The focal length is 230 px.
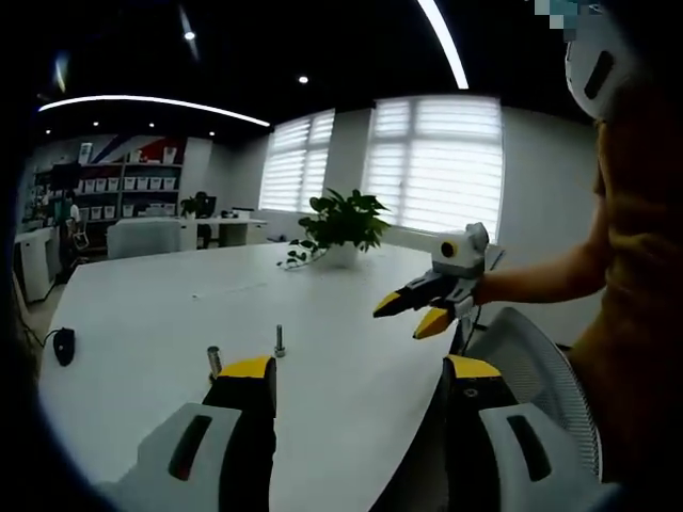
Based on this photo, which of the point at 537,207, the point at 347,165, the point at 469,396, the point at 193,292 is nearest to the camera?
the point at 469,396

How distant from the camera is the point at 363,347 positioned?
0.422m

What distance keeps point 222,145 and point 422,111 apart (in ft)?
14.966

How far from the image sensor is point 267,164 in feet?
13.101

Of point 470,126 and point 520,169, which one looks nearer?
point 520,169

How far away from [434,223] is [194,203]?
3257mm

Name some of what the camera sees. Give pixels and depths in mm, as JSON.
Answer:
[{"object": "large bolt", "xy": [215, 362], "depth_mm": 231}]

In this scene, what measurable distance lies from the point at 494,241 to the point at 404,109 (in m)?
1.965

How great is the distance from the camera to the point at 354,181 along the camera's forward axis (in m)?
2.851

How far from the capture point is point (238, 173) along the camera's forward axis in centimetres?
448.6

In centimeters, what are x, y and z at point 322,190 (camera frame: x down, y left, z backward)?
(-104.0, 42.0, -318.2)

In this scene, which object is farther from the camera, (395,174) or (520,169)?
(395,174)

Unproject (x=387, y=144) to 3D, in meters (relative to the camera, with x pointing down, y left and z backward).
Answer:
(-1.486, -0.463, -2.578)

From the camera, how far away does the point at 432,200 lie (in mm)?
2350

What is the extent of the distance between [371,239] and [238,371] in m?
1.028

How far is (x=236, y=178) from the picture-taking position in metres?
4.540

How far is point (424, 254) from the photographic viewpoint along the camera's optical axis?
6.071 feet

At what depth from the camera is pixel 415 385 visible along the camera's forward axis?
319 millimetres
